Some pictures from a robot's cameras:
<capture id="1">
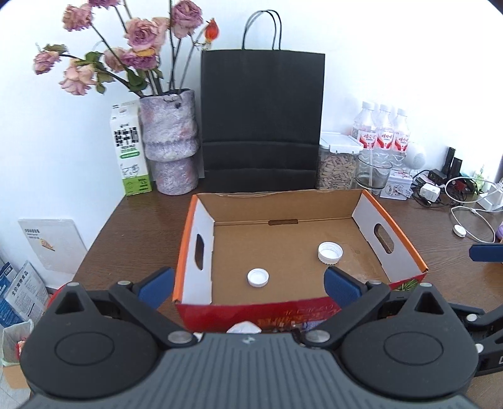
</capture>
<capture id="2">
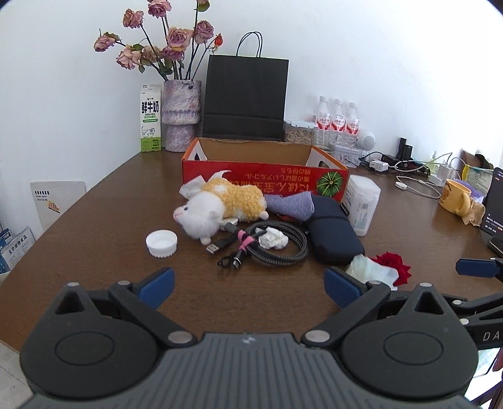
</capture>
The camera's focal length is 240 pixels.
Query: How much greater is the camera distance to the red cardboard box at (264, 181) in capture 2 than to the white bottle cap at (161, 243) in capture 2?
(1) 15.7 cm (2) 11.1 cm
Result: (1)
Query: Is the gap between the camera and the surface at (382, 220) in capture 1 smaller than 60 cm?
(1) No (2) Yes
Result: (2)
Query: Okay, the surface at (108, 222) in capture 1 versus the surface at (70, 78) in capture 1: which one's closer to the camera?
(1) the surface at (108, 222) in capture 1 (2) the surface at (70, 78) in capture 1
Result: (2)
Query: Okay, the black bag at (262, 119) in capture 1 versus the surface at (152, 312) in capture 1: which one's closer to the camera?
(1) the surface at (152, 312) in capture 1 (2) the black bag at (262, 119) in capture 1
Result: (1)
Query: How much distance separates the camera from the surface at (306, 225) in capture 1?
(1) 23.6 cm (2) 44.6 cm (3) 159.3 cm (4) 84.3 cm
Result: (2)
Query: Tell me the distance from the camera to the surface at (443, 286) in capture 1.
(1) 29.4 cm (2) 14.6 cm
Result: (1)
